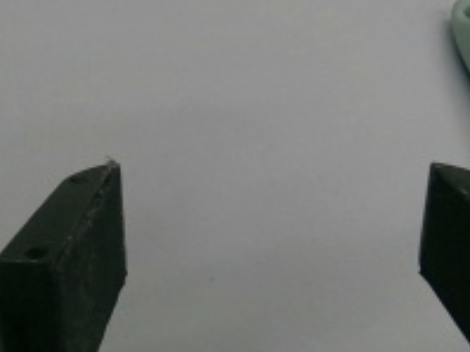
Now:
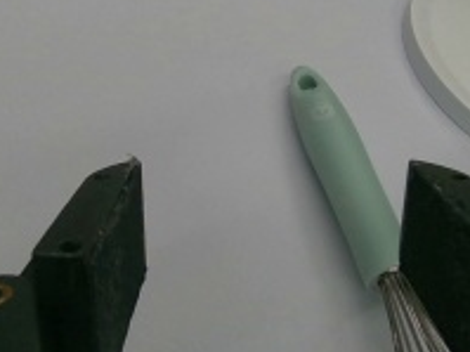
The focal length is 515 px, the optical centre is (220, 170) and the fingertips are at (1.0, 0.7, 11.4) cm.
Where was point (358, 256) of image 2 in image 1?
out of view
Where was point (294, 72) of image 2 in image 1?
[456, 3]
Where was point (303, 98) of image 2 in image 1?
out of view
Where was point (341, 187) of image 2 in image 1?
out of view
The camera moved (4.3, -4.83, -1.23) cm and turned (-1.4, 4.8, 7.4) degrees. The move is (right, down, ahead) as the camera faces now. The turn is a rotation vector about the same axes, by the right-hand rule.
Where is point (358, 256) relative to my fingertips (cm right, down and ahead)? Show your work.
Match in image 1: out of view, so can't triangulate
Estimated depth ~ 19.3 cm
Right of the camera = (x - centre x) * depth / focal length = (358 - 220) * 19.3 / 515 = 5.2 cm
Down from the camera = (y - centre y) * depth / focal length = (256 - 170) * 19.3 / 515 = 3.2 cm
From the fingertips = (right, down, depth) - fingertips = (5.2, 3.2, 19.3) - (1.0, 0.7, 11.4) = (4.2, 2.5, 7.9) cm
Between the fingers? no
